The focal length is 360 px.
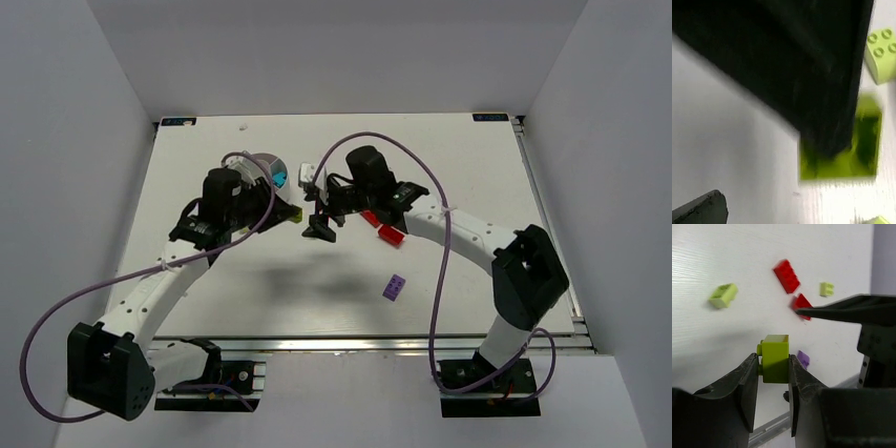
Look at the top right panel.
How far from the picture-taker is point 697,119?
34.7 cm

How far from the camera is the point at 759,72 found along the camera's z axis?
0.112 meters

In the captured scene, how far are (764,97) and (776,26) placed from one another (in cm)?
2.2

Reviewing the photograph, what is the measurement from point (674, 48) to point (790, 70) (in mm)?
285

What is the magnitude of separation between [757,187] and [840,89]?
0.728ft

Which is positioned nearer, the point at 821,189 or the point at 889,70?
the point at 821,189

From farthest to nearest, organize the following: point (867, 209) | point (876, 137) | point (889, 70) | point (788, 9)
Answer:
point (889, 70)
point (867, 209)
point (876, 137)
point (788, 9)

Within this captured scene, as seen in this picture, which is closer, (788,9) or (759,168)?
(788,9)

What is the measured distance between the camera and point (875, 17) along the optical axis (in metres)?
0.389

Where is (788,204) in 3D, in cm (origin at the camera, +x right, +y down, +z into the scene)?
(0.4, 8.1, 31.7)

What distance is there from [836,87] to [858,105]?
0.024 meters

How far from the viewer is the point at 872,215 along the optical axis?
1.024ft

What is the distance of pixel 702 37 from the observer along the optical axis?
10.2 centimetres

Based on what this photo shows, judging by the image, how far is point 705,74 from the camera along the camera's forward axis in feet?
1.193

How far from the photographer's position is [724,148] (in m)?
0.336

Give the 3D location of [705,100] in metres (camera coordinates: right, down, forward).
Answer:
(-0.071, -0.010, 0.354)

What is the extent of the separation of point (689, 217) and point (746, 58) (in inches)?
2.06

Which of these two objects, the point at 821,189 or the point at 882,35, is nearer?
the point at 821,189

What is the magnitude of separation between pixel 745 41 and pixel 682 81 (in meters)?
0.267

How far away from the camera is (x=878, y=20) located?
1.272 feet

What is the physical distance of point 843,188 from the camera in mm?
322

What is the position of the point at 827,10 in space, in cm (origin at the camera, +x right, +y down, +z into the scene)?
(1.2, -2.8, 10.4)

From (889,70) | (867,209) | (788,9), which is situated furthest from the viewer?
(889,70)
